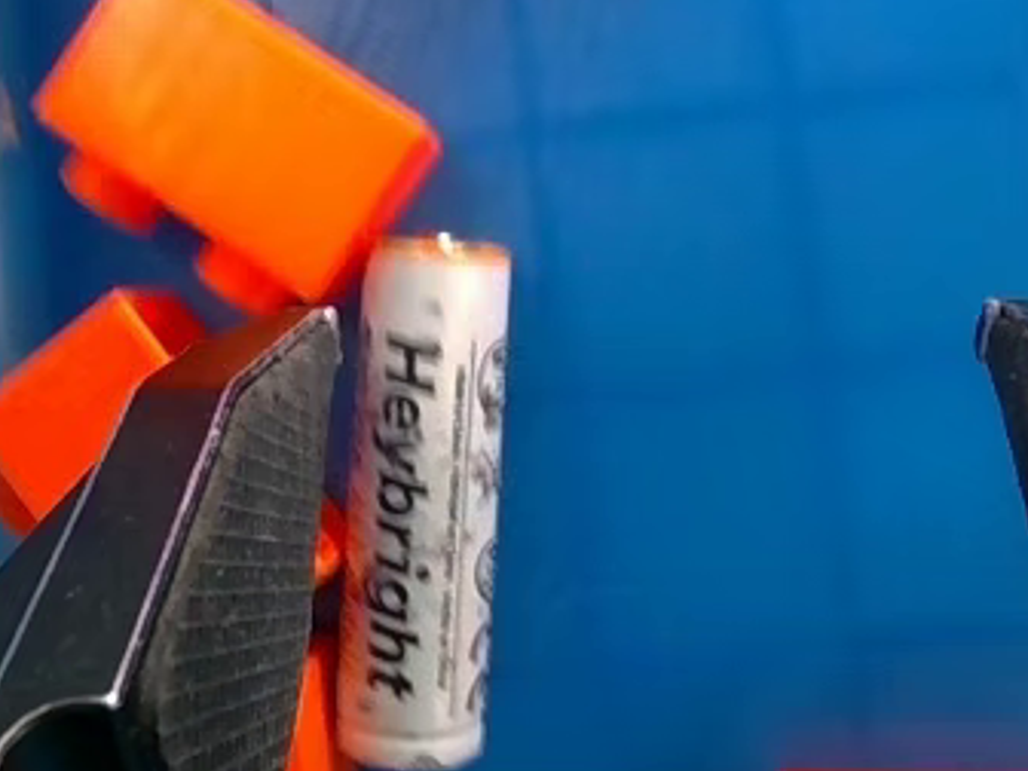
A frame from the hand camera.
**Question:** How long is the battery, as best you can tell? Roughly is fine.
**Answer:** 5 cm or so.

